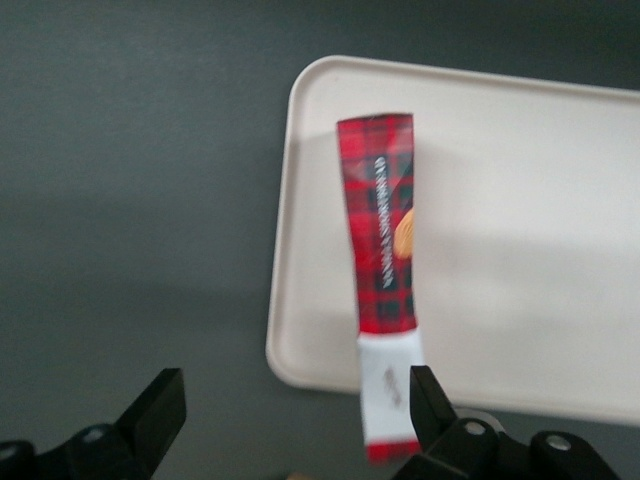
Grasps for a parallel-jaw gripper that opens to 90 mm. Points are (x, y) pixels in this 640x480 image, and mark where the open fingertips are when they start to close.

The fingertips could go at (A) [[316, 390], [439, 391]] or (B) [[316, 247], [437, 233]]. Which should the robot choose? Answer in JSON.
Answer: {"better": "B", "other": "off_balance"}

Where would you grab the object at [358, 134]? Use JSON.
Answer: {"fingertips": [[335, 290], [425, 281]]}

